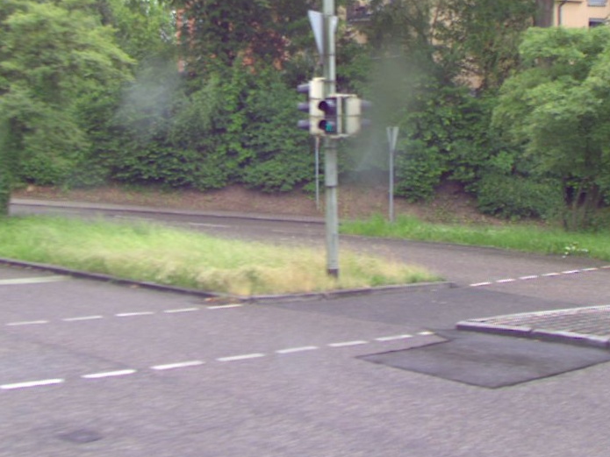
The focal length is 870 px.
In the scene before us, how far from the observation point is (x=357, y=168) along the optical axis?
31807 millimetres

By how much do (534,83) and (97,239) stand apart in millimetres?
11560

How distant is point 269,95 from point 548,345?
894 inches

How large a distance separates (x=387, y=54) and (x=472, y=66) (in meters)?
5.85

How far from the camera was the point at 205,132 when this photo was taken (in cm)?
3172

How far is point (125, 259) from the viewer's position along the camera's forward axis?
532 inches

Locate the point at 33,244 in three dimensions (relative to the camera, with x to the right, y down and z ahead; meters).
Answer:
(-4.77, 0.27, 14.90)

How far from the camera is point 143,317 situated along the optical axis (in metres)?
9.77

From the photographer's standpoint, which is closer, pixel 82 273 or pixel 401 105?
pixel 82 273

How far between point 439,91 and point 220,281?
2234 centimetres

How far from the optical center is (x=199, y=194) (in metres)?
31.8

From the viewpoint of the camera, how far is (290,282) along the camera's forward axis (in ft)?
41.4

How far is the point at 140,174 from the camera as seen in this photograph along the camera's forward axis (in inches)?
1270

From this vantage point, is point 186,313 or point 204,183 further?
point 204,183

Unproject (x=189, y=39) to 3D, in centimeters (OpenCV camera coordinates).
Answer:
(-462, -717, 3394)

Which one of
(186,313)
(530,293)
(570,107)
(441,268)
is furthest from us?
(570,107)

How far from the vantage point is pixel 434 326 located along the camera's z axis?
10037 millimetres

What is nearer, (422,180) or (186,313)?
(186,313)

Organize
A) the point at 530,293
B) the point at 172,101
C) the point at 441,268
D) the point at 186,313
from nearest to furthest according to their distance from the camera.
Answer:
the point at 186,313, the point at 530,293, the point at 441,268, the point at 172,101

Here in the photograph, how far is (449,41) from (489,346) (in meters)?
29.5

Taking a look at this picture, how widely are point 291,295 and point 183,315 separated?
259 centimetres

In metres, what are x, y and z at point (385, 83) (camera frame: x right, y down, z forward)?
(2.85, -5.05, 31.90)

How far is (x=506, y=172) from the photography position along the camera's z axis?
102 ft
